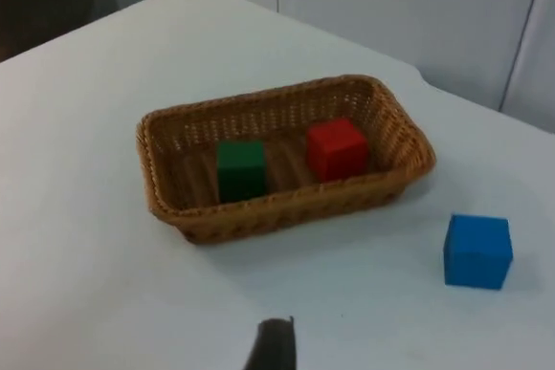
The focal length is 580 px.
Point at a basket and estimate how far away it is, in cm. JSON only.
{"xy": [179, 137], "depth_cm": 68.0}
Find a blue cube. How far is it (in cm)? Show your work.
Location: (477, 243)
Edge pixels: (475, 286), (481, 217)
Size in the image = √((481 - 475)² + (286 - 217)²) = 69 px
Physical size ≈ 6.4 cm
Distance = focal length × physical size / size in the image = 580 × 6.4 / 69 = 53.8 cm
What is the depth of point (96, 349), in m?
0.52
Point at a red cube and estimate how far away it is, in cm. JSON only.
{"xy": [336, 156], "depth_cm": 61.2}
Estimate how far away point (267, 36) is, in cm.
91.1
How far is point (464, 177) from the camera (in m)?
0.66
